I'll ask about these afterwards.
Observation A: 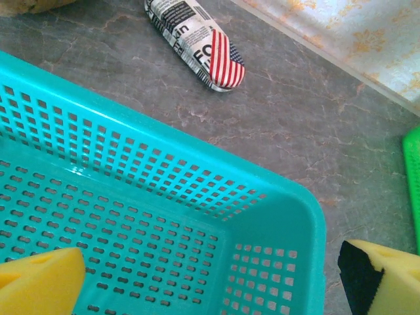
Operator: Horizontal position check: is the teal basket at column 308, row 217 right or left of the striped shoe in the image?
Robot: right
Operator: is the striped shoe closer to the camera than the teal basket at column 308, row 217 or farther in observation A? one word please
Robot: farther
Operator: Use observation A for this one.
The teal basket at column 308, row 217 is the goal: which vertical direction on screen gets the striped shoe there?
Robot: down
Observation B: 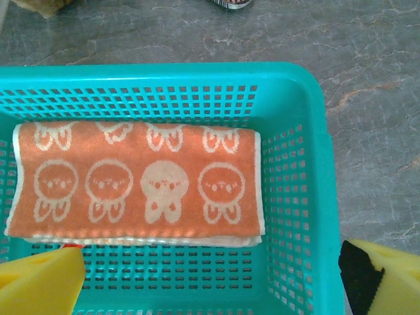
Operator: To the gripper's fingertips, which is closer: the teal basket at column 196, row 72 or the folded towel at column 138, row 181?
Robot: the teal basket
